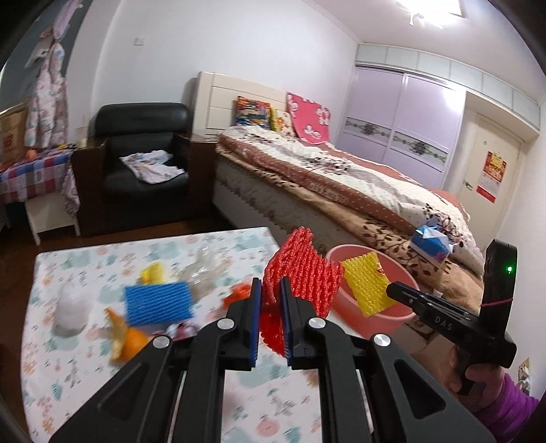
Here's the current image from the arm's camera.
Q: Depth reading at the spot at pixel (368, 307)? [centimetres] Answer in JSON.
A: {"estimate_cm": 21.7}
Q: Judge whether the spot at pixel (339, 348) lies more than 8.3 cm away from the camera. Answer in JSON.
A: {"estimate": false}
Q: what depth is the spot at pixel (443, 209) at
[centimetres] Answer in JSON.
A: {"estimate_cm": 69.7}
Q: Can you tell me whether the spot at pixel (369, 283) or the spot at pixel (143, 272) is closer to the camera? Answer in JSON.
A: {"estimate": "spot at pixel (369, 283)"}
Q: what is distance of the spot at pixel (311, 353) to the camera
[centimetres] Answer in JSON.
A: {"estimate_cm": 6.8}
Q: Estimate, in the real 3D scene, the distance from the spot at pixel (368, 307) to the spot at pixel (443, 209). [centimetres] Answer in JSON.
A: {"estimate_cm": 82.9}
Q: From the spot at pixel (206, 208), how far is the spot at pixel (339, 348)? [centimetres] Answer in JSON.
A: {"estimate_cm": 143.8}
